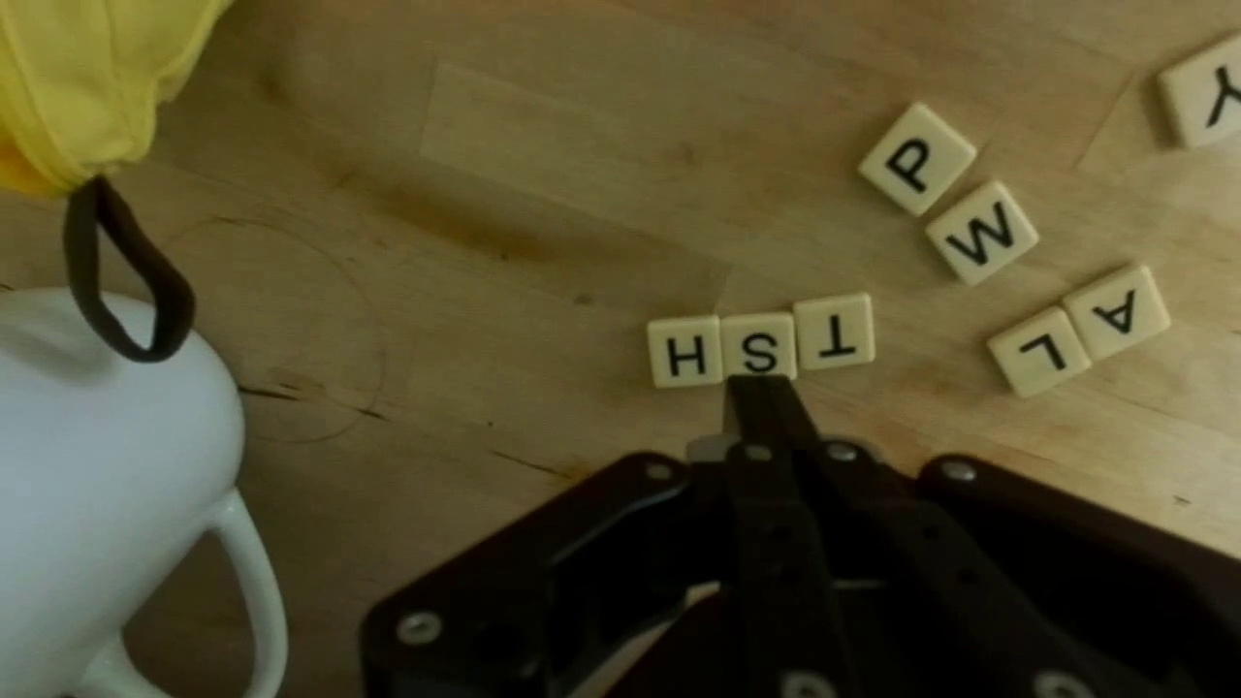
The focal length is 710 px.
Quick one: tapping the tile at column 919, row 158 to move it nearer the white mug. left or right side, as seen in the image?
right
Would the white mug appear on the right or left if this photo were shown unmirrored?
left
